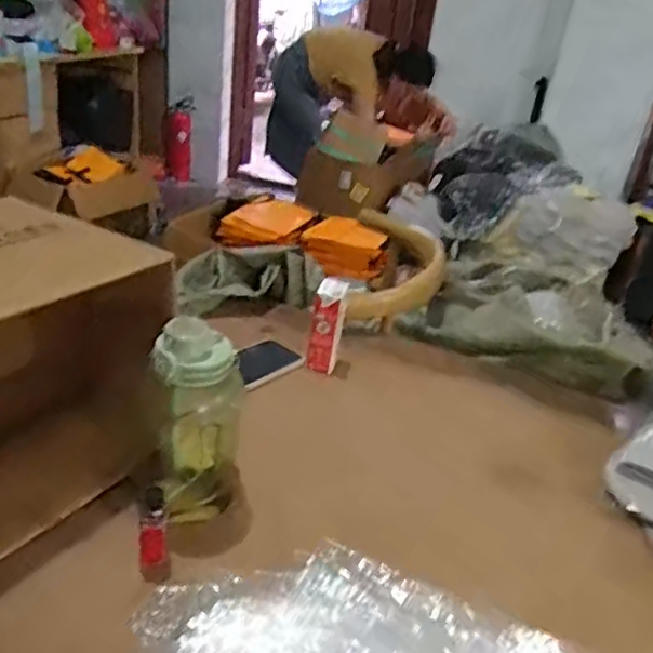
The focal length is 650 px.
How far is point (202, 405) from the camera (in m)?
0.61
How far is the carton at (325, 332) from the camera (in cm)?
95.5
